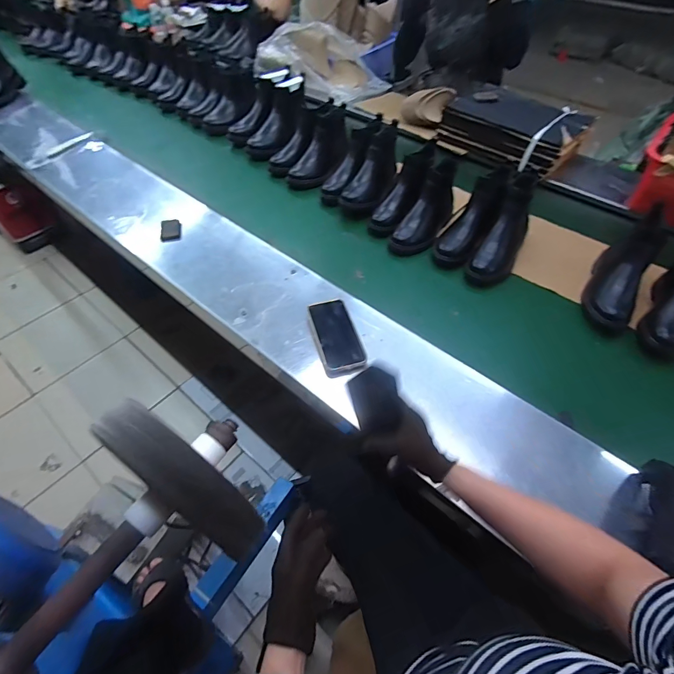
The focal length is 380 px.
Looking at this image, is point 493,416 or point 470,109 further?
point 470,109

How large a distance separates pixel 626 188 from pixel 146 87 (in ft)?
5.701

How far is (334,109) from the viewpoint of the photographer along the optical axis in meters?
1.129

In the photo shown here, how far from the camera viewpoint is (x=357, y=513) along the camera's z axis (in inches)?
23.49

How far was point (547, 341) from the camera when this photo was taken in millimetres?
833

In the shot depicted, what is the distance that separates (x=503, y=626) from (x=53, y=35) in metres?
2.712

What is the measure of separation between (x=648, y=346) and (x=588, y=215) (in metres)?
0.464

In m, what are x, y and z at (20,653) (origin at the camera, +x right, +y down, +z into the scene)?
(-0.331, 0.331, 0.395)

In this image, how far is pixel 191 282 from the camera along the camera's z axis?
0.842 meters

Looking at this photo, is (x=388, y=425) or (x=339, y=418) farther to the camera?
(x=339, y=418)

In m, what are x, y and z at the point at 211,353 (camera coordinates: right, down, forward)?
(-0.496, 0.065, 1.495)

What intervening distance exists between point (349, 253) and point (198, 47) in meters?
1.243

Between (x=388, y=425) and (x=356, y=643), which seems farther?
(x=356, y=643)

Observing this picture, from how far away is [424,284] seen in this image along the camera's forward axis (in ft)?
2.933

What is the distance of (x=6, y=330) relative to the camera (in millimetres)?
1769

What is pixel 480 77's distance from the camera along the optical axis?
1.312 metres

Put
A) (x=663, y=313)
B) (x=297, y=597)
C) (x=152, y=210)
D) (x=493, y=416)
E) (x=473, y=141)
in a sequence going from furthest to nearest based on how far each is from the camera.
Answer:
1. (x=473, y=141)
2. (x=152, y=210)
3. (x=663, y=313)
4. (x=493, y=416)
5. (x=297, y=597)

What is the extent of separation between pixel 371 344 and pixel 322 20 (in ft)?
5.049

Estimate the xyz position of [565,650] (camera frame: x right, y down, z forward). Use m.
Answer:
(0.169, 0.231, 0.278)

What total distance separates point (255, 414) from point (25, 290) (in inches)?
58.83

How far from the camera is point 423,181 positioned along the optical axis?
0.913 meters

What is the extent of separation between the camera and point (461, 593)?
534 mm

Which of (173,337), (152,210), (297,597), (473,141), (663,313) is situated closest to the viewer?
(297,597)
